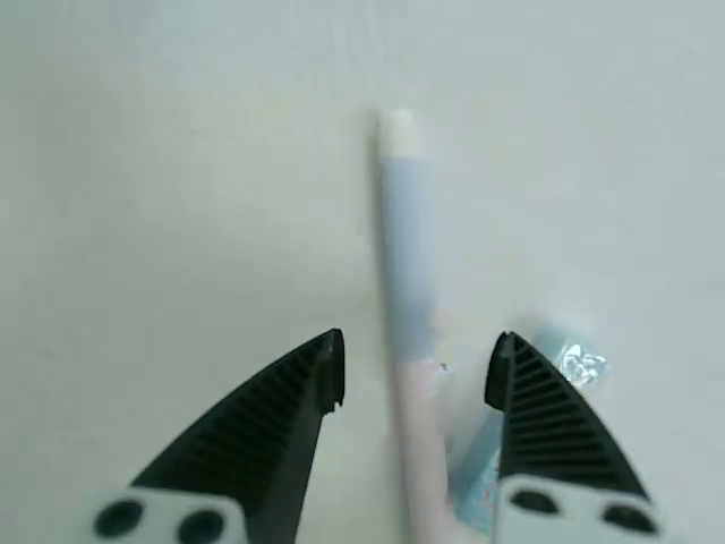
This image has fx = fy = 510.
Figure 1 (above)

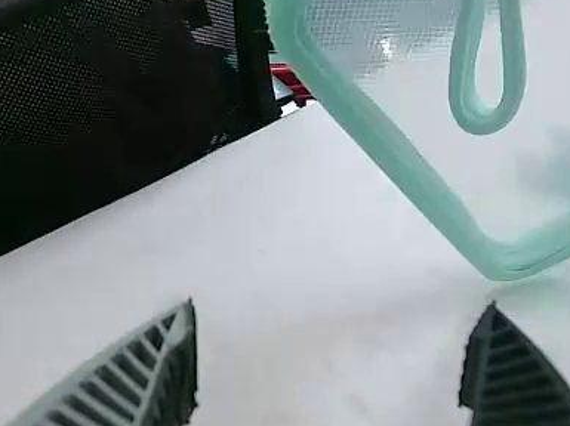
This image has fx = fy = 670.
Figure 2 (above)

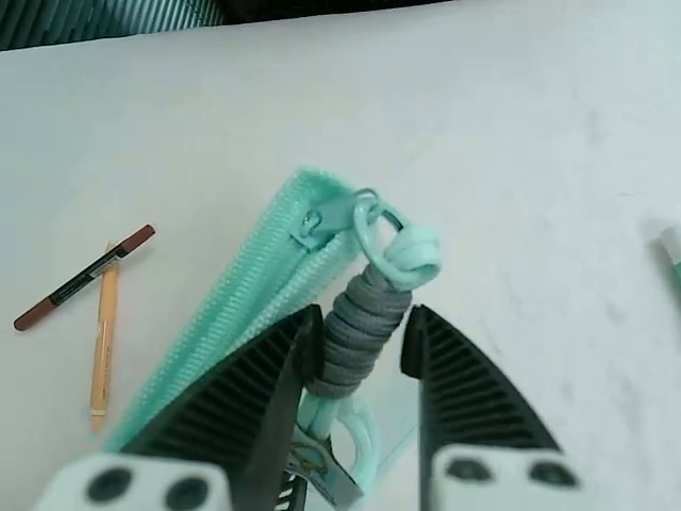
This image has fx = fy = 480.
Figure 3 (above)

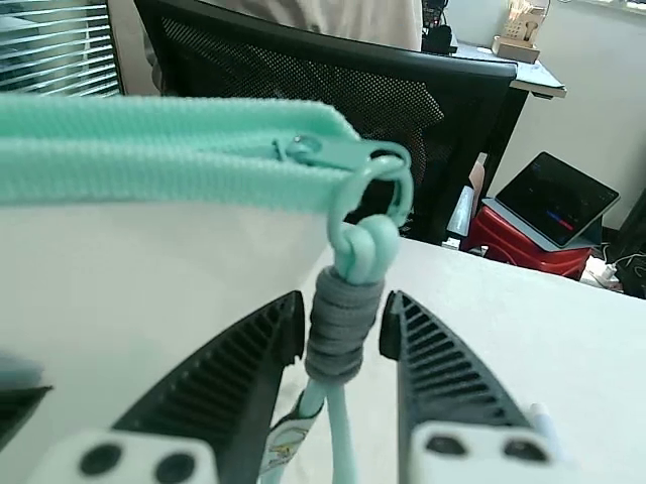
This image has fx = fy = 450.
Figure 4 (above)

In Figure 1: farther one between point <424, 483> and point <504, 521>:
point <424, 483>
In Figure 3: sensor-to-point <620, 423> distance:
27.6 cm
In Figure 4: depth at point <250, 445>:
9.5 cm
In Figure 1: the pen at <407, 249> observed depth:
16.2 cm
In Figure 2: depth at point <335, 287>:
36.0 cm
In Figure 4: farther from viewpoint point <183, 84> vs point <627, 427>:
point <183, 84>
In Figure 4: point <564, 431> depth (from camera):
31.2 cm
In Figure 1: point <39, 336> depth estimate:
16.8 cm
